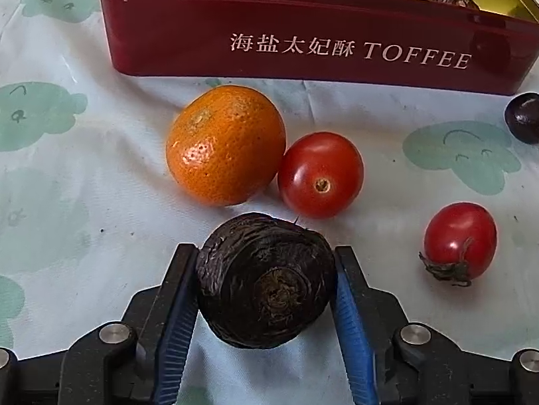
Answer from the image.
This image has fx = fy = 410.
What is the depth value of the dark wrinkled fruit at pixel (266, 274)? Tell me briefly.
Its depth is about 10.2 cm.
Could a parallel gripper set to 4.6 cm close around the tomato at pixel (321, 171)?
Yes.
